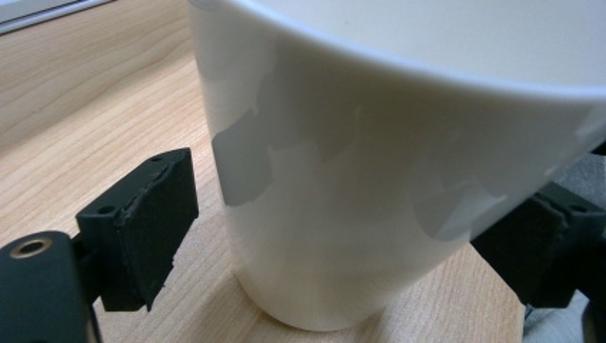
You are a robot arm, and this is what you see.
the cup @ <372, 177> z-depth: 4.5 centimeters
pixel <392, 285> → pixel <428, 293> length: 5.9 centimeters
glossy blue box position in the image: not in view
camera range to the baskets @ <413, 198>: not visible
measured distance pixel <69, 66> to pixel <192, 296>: 16.7 centimeters
